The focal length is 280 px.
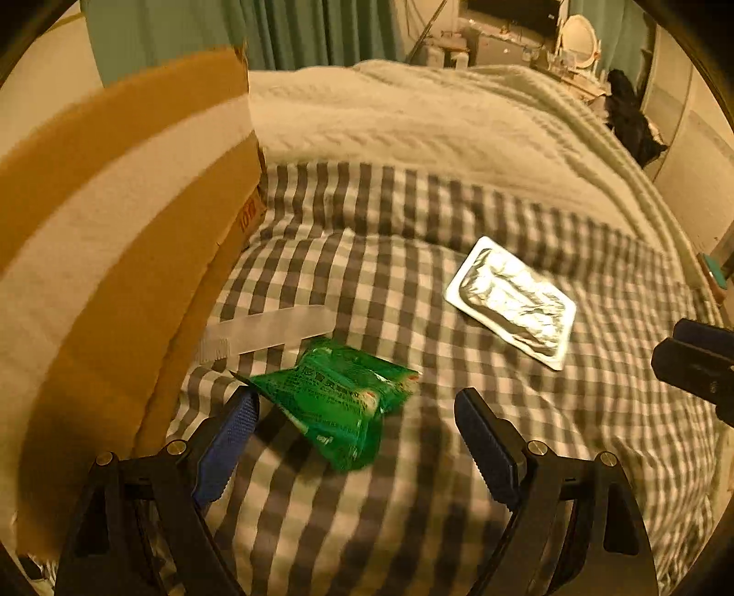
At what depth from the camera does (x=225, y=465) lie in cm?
7.4

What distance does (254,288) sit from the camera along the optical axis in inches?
6.84

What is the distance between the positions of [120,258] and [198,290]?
0.217ft

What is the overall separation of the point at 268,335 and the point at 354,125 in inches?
8.11

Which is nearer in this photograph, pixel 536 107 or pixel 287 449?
pixel 287 449

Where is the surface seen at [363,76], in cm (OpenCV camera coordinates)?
(0.7, -41.4, 36.7)

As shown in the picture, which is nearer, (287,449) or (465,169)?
(287,449)

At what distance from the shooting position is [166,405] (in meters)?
0.12

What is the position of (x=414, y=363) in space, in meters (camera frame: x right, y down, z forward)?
(0.030, 0.029, 0.150)

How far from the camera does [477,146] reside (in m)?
0.21

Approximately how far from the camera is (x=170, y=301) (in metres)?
0.12

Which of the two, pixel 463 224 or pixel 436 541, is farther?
pixel 463 224

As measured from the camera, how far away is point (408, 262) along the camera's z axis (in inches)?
7.08

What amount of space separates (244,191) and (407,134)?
0.15 metres

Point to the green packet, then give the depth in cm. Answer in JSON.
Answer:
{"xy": [339, 398], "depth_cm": 10.7}

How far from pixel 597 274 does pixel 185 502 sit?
28.5 centimetres

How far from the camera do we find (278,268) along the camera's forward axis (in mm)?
180

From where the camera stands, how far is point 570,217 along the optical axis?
0.580 feet

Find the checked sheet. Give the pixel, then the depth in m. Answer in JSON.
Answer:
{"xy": [458, 458], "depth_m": 0.103}
